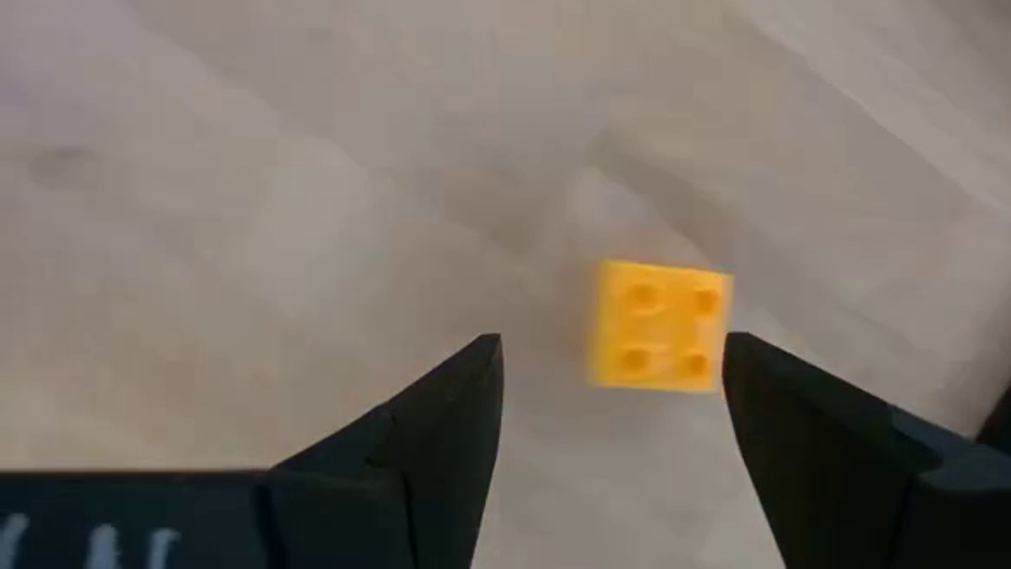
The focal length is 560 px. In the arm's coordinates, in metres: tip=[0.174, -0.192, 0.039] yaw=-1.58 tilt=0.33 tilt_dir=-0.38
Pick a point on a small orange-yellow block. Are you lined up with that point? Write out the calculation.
Small orange-yellow block: pixel (661, 302)
Going straight down, the gripper lands at: (576, 319)
Error right in the picture ≈ 0.018 m
Error up in the picture ≈ 0.007 m
Picture right, in the arm's axes = (cos(yaw), sin(yaw)) = (cos(-1.58), sin(-1.58)) = (-0.009, -1.000)
Picture up, in the arm's axes = (-sin(yaw), cos(yaw)) = (1.000, -0.009)
Move = error right × picture right + error up × picture up = 0.018 × (-0.009, -1.000) + 0.007 × (1.000, -0.009) = (0.007, -0.018) m
Target = tip + move = (0.174, -0.192) + (0.007, -0.018) = (0.181, -0.210) m
Distance to move = √(0.007² + (-0.018)²) = 0.019 m
Lined up (within 0.02 m)? 0.019 < 0.02, so yes
